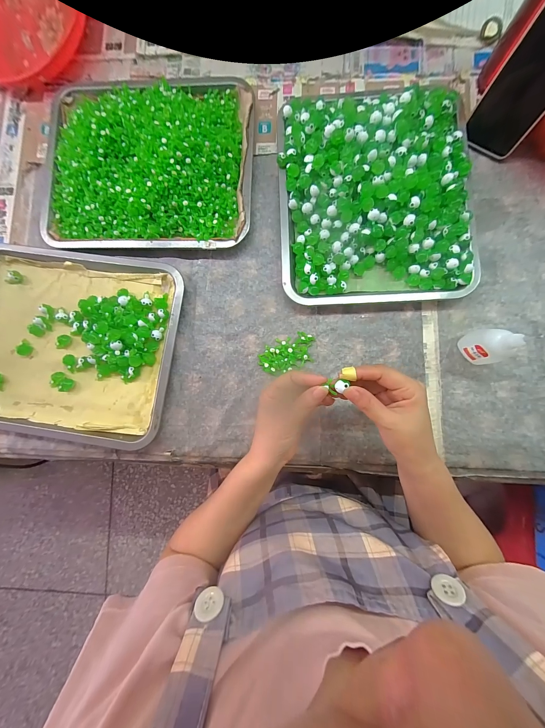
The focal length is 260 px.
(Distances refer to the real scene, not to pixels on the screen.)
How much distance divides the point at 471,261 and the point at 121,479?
1317mm

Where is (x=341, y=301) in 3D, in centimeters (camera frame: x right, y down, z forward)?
(9.9, -8.9, 37.2)

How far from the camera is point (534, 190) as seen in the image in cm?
37.0

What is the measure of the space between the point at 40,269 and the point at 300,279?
1.281ft

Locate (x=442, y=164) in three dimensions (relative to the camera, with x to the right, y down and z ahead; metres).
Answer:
(0.218, -0.256, 0.334)

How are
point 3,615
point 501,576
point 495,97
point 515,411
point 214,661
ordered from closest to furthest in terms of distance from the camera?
point 214,661, point 501,576, point 515,411, point 495,97, point 3,615

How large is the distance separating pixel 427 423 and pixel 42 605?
1.652m

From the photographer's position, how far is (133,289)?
0.388 meters

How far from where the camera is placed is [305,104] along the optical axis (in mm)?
366

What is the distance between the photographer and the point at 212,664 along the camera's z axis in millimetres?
176

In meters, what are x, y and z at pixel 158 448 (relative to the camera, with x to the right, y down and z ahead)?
(-0.161, 0.118, 0.367)

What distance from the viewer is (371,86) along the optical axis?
0.395m

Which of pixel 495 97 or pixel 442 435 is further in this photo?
pixel 495 97

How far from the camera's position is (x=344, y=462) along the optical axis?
355 mm

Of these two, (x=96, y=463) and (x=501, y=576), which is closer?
(x=501, y=576)

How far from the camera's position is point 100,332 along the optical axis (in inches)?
14.25

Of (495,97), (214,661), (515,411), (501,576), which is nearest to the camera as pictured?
(214,661)

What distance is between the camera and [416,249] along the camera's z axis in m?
0.345

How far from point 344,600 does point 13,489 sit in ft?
4.959

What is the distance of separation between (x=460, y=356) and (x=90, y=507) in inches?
54.93

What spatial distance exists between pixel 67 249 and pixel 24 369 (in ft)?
0.617

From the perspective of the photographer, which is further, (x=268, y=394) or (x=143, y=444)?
(x=143, y=444)

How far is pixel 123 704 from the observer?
0.509 ft
